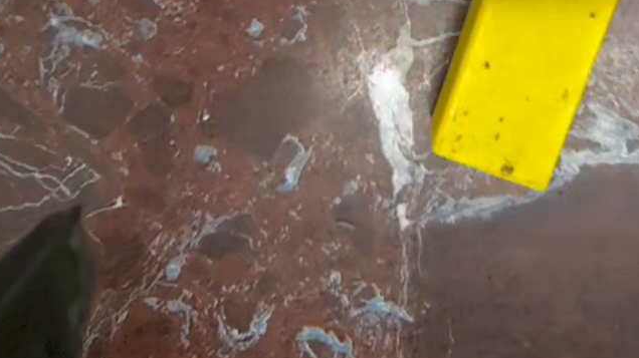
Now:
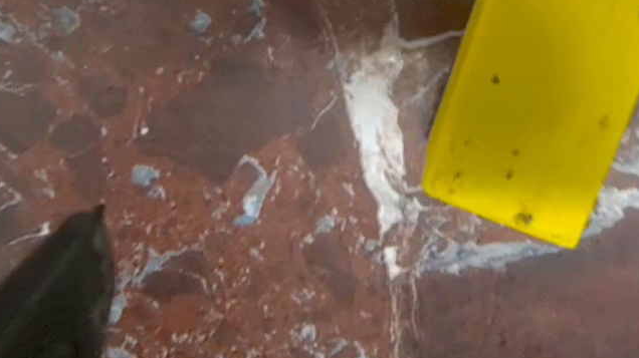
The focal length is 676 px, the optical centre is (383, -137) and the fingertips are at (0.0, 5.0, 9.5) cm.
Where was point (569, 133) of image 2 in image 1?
[540, 104]
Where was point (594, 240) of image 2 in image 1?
[558, 191]
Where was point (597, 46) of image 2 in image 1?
[559, 40]
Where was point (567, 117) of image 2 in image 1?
[538, 93]
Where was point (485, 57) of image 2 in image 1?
[478, 50]
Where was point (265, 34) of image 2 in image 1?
[306, 37]
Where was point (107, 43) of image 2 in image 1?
[178, 47]
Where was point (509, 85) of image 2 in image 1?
[496, 69]
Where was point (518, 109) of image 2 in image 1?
[503, 87]
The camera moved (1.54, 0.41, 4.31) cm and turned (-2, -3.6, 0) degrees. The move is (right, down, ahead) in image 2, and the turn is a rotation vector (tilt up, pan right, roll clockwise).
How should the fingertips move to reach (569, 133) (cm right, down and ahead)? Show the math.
Match in image 1: (540, 104)
Lens distortion: small
With the camera's turn undone = (540, 104) rotated by (2, 3.6, 0) degrees = (583, 81)
Shift in y = 81 - 133 = -52 px
Pixels from centre = 81 - (-137) = 218 px
Depth = (focal length * move down - pixels from centre * move ahead) / shift = (676 * 0.41 - 218 * 4.31) / (-52) = (277.16 - 939.58) / (-52) = -662.42 / (-52) = 12.7 cm
Right of the camera ~ 3.5 cm
Down from the camera ~ 4.8 cm
From the fingertips = (right, down, depth) - fingertips = (3.5, 4.8, 12.7) - (0.0, 5.0, 9.5) = (3.5, -0.2, 3.2) cm
Between the fingers? no
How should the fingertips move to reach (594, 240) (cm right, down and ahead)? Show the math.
Match in image 1: (558, 191)
Lens distortion: small
With the camera's turn undone = (558, 191) rotated by (2, 3.6, 0) degrees = (601, 168)
Shift in y = 168 - 240 = -72 px
Pixels from centre = 168 - (-137) = 305 px
Depth = (focal length * move down - pixels from centre * move ahead) / shift = (676 * 0.41 - 305 * 4.31) / (-72) = (277.16 - 1314.55) / (-72) = -1037.39 / (-72) = 14.4 cm
Right of the camera ~ 4.5 cm
Down from the camera ~ 7.6 cm
From the fingertips = (right, down, depth) - fingertips = (4.5, 7.6, 14.4) - (0.0, 5.0, 9.5) = (4.5, 2.6, 4.9) cm
Between the fingers? no
